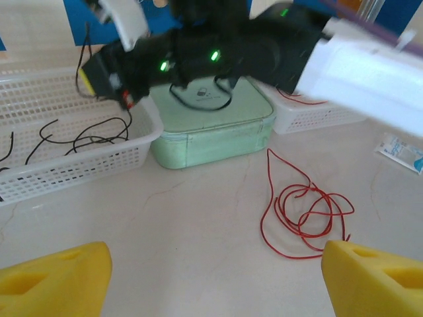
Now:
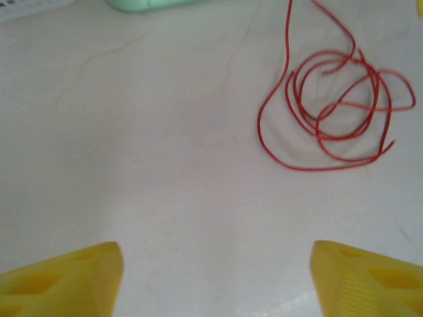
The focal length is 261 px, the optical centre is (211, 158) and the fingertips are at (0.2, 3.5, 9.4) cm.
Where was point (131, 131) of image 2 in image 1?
[180, 239]
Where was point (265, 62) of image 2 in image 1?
[258, 193]
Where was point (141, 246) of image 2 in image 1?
out of view
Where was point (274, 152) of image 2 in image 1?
[276, 247]
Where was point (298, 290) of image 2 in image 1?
out of view
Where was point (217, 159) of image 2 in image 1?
[238, 255]
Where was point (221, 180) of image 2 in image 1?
[243, 269]
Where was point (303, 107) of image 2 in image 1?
[288, 218]
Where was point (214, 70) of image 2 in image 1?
[228, 200]
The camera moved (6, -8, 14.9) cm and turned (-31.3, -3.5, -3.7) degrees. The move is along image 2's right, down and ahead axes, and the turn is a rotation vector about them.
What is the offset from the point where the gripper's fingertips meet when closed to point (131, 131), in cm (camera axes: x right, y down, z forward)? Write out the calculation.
In image 1: (180, 239)
Lens distortion: small
Corrected for the turn = (180, 239) rotated by (31.3, 3.5, 3.7) degrees = (196, 91)
Shift in x = 196 - 131 = 65 px
Pixels from centre = 196 - 211 = -15 px
Depth = (focal length × move right - pixels from centre × move ahead) / shift = (261 × 6 - (-15) × 14.9) / 65 = (1566 - (-223.5)) / 65 = 1789.5 / 65 = 27.5 cm
Right of the camera = (x - centre x) × depth / focal length = (131 - 211) × 27.5 / 261 = -8.4 cm
Down from the camera = (y - centre y) × depth / focal length = (131 - 158) × 27.5 / 261 = -2.8 cm
From the fingertips = (right, down, depth) - fingertips = (-8.4, -2.8, 27.5) - (0.2, 3.5, 9.4) = (-8.6, -6.3, 18.1) cm
Is that point where the fingertips would close? no
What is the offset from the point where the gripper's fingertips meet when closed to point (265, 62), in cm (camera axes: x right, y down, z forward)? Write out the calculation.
In image 1: (258, 193)
Lens distortion: small
Corrected for the turn = (258, 193) rotated by (31.3, 3.5, 3.7) degrees = (282, 47)
Shift in x = 282 - 265 = 17 px
Pixels from centre = 282 - 211 = 71 px
Depth = (focal length × move right - pixels from centre × move ahead) / shift = (261 × 6 - 71 × 14.9) / 17 = (1566 - 1057.9) / 17 = 508.1 / 17 = 29.9 cm
Right of the camera = (x - centre x) × depth / focal length = (265 - 211) × 29.9 / 261 = 6.2 cm
Down from the camera = (y - centre y) × depth / focal length = (62 - 158) × 29.9 / 261 = -11.0 cm
From the fingertips = (right, down, depth) - fingertips = (6.2, -11.0, 29.9) - (0.2, 3.5, 9.4) = (6.0, -14.5, 20.5) cm
Is that point where the fingertips would close? no
